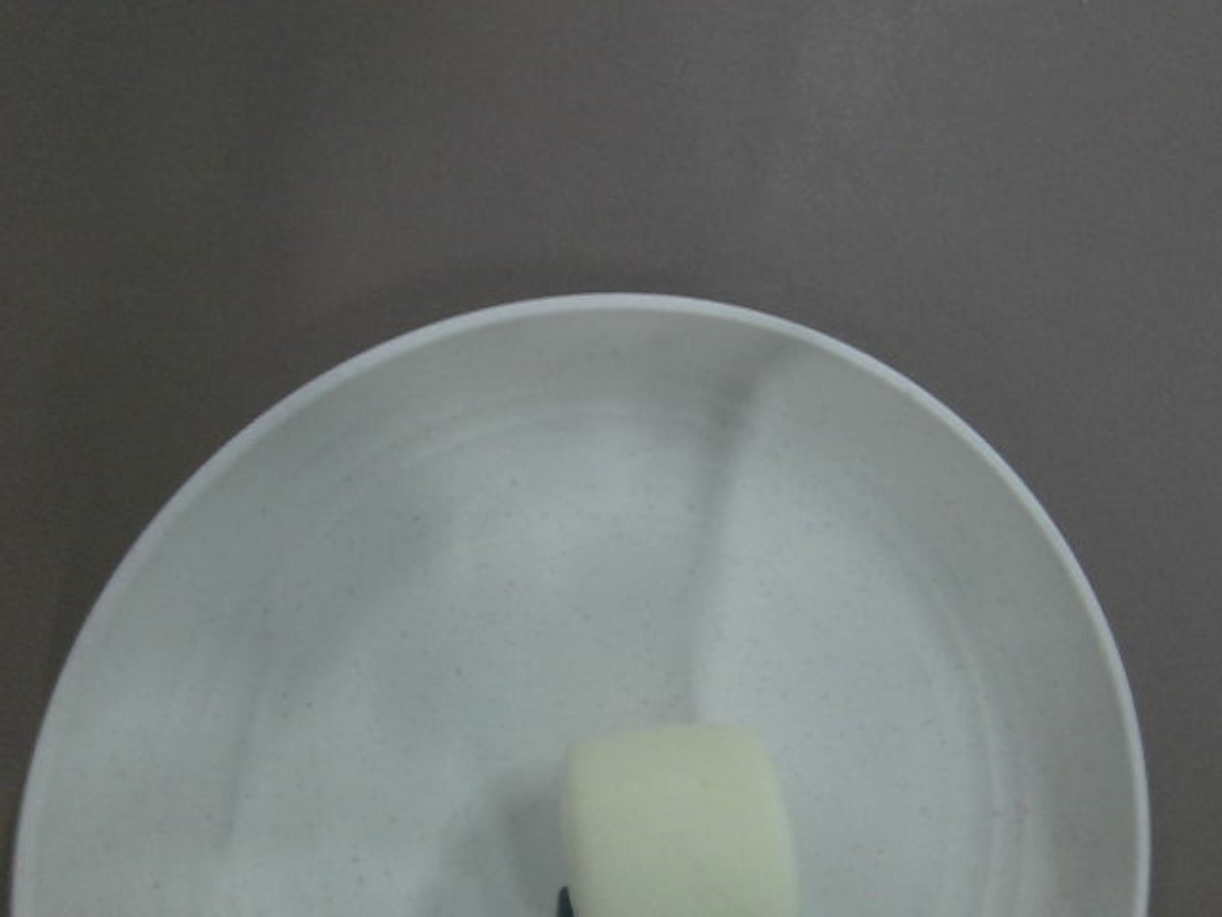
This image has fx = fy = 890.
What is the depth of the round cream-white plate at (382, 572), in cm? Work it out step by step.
Real span ~ 19.5 cm
Edges: (96, 605), (1098, 605)
Span in the image = 1098 - 96 = 1002 px
Depth = focal length * real span / span in the image = 890 * 19.5 / 1002 = 17.3 cm
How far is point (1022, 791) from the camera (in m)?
0.192
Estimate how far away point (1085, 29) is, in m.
0.216
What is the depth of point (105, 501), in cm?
17.7
